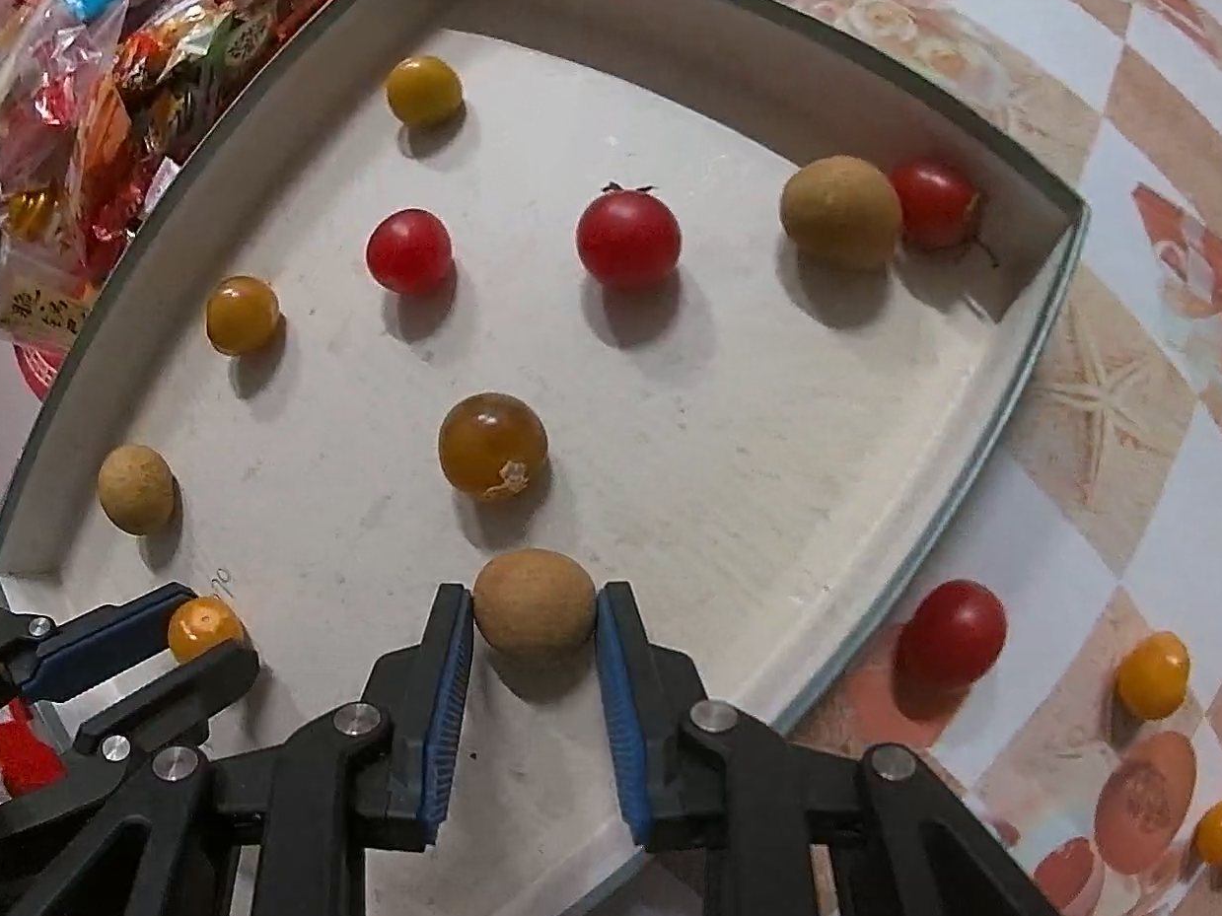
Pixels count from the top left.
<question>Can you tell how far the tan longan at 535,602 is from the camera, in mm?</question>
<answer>Maybe 113 mm.</answer>
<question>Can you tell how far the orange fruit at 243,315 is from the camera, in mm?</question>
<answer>Maybe 150 mm.</answer>
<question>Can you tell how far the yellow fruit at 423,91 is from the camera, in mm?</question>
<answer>Maybe 148 mm.</answer>
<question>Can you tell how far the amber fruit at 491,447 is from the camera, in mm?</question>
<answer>Maybe 120 mm.</answer>
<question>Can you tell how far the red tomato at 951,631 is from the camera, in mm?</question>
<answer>Maybe 94 mm.</answer>
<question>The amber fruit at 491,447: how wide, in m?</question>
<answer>I'd say 0.02 m.</answer>
